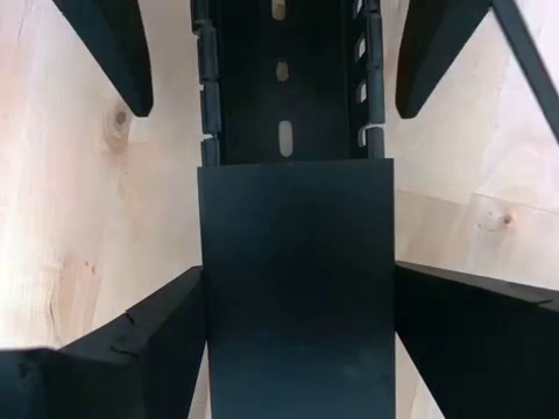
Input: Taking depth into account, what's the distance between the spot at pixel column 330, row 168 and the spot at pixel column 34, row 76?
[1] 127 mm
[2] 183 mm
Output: [1] 127 mm
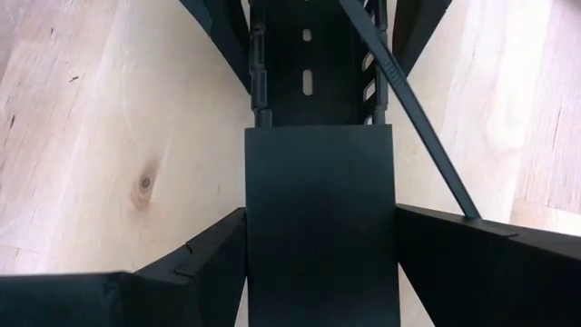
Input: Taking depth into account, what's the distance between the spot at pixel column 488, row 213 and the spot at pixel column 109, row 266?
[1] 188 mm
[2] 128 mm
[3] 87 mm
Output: [1] 188 mm
